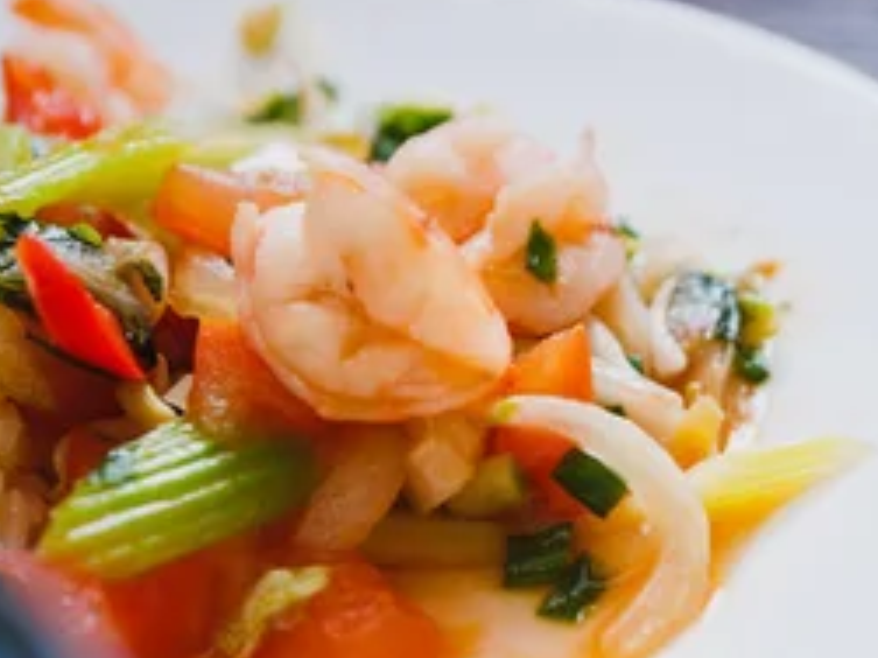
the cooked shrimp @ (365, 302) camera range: 21 in
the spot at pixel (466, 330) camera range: 21 in
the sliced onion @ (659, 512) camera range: 21 in
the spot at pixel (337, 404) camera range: 21 in
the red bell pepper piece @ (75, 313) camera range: 21 in
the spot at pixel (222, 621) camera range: 21 in
